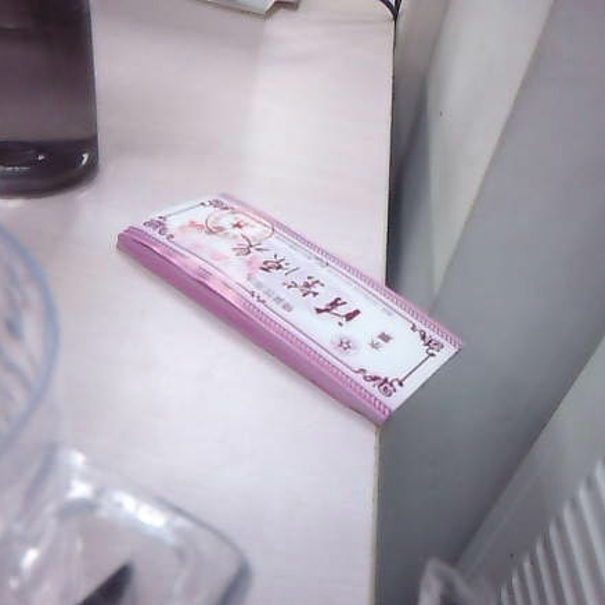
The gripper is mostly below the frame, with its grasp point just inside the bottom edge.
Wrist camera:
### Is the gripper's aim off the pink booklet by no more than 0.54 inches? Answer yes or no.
no

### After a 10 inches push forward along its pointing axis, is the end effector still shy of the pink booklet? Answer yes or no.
no

